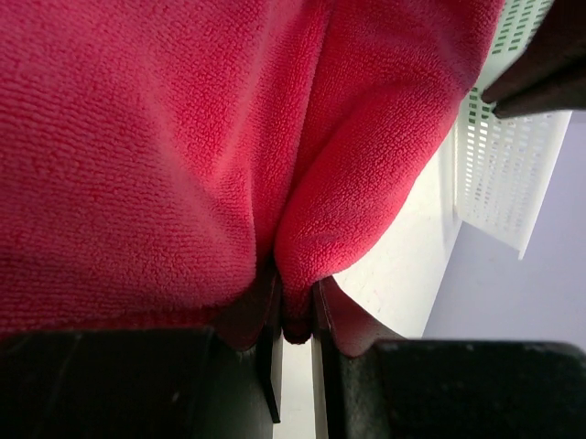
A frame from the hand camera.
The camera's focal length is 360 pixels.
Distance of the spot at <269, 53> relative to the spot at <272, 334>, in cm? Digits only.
8.5
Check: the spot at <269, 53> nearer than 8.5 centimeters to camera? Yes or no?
no
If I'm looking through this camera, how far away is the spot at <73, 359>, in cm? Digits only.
3.2
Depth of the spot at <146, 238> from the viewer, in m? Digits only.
0.085
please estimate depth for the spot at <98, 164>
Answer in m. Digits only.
0.074
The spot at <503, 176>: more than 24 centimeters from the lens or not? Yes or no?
yes
